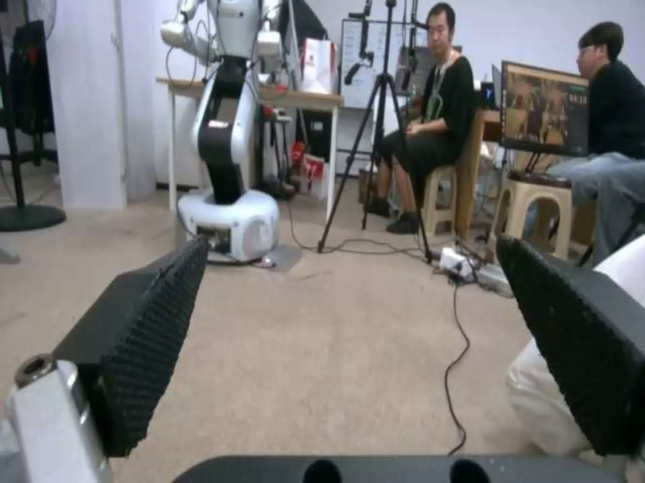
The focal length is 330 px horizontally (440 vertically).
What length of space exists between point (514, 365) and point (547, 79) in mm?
1552

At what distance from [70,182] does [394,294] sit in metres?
2.02

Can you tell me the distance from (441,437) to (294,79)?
73.29 inches

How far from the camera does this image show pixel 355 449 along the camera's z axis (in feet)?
2.55

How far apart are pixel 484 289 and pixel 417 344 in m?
0.66

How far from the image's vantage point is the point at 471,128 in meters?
2.25

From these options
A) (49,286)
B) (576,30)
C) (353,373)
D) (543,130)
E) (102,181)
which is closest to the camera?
(353,373)

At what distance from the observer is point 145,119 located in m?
2.36

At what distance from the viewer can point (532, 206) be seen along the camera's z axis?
1755mm

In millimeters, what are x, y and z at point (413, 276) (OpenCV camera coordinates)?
(465, 144, 1696)

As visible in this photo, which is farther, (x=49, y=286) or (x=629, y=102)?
(x=629, y=102)

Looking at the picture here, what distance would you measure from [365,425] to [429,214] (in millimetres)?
1654

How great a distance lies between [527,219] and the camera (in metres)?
1.77

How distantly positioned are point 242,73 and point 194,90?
0.59m

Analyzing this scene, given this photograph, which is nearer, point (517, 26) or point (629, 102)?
point (629, 102)

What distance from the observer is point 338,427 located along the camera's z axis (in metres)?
0.83

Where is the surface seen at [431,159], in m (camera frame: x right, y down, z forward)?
(0.724, -0.403, 2.210)

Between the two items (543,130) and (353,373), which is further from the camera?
(543,130)

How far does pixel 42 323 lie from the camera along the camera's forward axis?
1.06m

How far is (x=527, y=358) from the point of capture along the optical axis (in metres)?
0.72

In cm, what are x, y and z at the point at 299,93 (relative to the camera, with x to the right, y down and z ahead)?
(-15.5, -70.0, 210.5)

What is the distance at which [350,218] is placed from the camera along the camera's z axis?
250.2cm

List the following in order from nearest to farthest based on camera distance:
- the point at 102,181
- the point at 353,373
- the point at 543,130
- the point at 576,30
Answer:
the point at 353,373 < the point at 543,130 < the point at 102,181 < the point at 576,30
